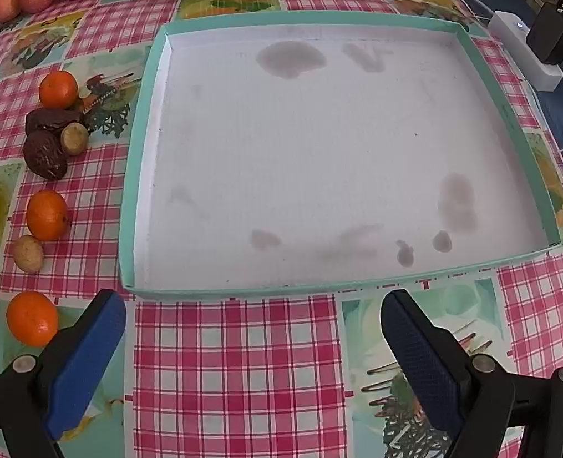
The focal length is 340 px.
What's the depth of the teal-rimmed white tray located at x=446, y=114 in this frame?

approx. 10.1 inches

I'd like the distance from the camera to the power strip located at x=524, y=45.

approx. 11.1 inches

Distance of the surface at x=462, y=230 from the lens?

approx. 8.7 inches

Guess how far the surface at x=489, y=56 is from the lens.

approx. 11.5 inches

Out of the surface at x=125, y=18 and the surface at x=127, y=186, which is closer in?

the surface at x=127, y=186

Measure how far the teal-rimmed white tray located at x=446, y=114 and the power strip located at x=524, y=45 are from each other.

approx. 7.5 inches

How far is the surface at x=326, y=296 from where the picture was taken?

approx. 8.1 inches

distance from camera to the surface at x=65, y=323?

approx. 7.5 inches

